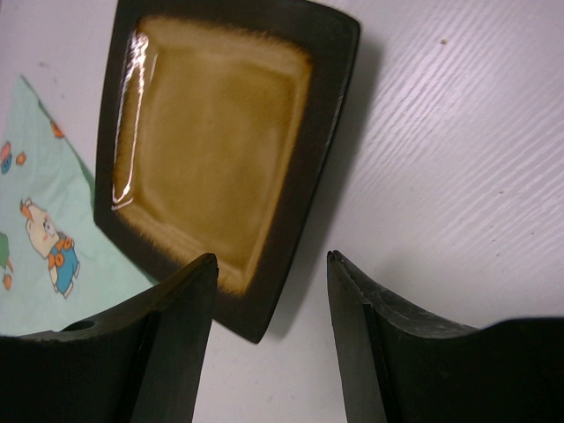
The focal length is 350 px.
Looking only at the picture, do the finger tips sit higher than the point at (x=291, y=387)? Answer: Yes
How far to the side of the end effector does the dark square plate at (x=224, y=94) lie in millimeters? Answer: Left: 32 mm
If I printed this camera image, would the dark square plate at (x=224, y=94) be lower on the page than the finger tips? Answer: No
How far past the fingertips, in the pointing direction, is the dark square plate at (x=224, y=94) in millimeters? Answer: About 122 mm
